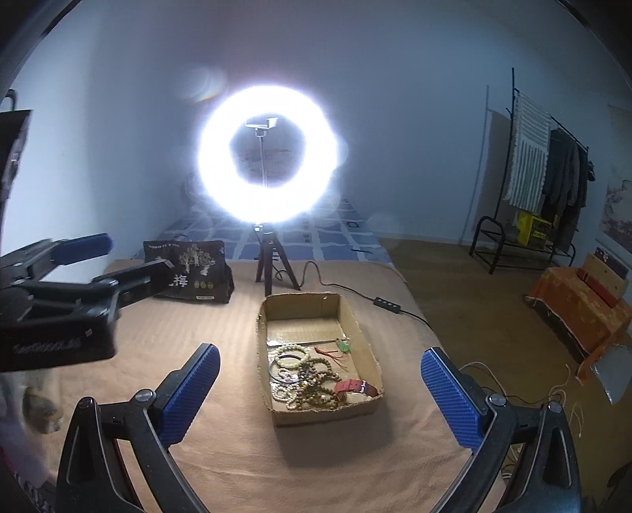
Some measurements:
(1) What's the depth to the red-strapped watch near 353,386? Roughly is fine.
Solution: Approximately 12 in.
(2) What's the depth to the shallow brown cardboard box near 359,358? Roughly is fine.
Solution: Approximately 16 in.
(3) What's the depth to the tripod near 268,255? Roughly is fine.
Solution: Approximately 21 in.
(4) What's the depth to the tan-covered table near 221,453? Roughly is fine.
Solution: Approximately 10 in.
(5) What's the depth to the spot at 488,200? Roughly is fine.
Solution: Approximately 70 in.
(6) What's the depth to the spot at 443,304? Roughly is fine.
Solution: Approximately 47 in.
